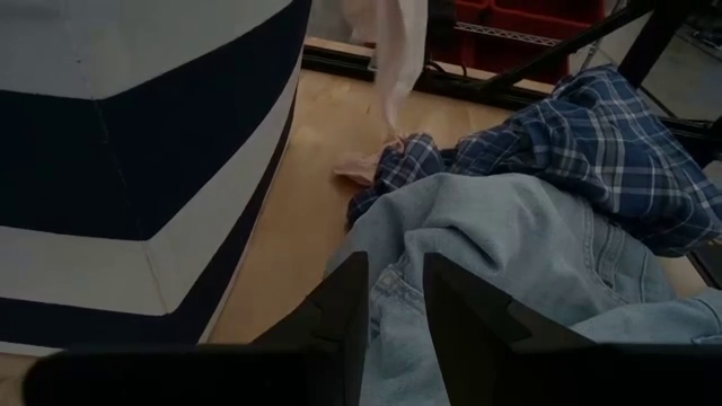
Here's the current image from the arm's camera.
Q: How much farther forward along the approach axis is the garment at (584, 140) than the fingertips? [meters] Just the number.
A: 0.228
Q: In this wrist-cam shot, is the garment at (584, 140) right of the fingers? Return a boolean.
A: true
